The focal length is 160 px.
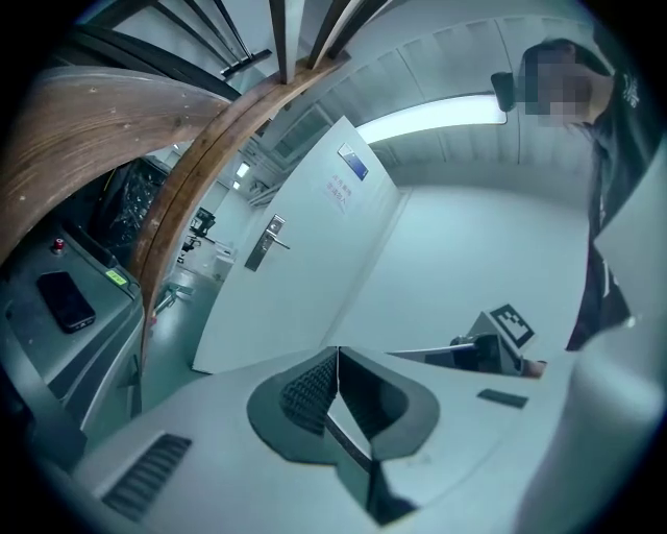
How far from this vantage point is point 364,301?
122.1 centimetres

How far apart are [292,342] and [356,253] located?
85.7cm

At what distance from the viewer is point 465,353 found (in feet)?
0.364

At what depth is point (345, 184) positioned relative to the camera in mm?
1020

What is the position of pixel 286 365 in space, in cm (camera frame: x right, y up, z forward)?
(-2.6, -5.1, 7.3)

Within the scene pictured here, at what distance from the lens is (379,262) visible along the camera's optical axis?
127.2 centimetres

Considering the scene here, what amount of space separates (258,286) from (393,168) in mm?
1875

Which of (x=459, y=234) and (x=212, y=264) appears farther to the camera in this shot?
(x=212, y=264)

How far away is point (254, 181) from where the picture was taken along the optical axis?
4194 millimetres

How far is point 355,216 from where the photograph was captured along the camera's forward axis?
114.6 centimetres

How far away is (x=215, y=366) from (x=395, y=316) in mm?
1290

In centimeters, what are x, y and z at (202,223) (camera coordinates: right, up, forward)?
(-411.2, 137.4, 392.4)

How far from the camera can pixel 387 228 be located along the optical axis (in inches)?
52.90

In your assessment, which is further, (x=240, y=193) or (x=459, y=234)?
(x=240, y=193)

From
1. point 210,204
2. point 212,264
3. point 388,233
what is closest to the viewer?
point 388,233

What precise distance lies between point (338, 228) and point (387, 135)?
93.9 centimetres

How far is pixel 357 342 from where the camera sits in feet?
3.655
